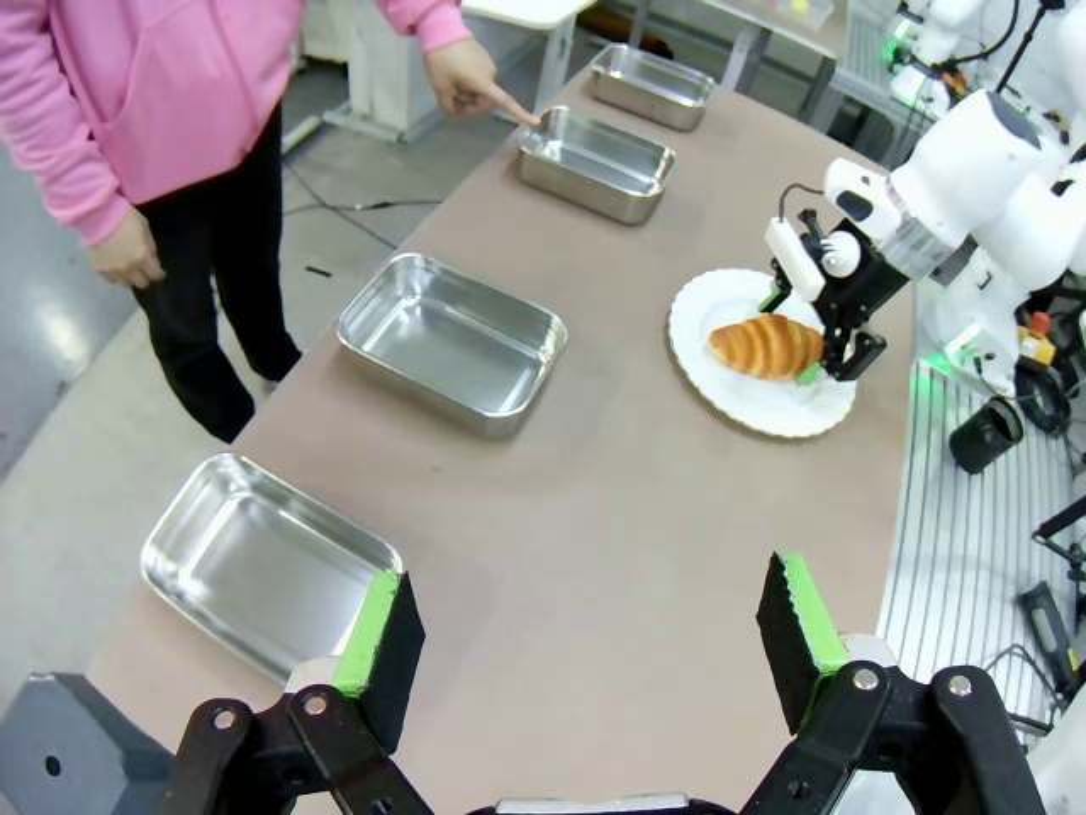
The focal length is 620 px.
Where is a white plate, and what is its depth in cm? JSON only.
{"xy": [722, 297], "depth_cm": 66.7}
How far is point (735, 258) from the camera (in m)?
0.719
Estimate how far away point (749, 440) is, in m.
0.582
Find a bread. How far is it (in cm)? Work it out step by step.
Position in the image: (771, 347)
Endpoints: (765, 314), (765, 379)
Size in the image = 379 - 314 = 65 px
Physical size: about 6.8 cm
Distance = focal length * physical size / size in the image = 620 * 6.8 / 65 = 64.9 cm
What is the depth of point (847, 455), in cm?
59.2
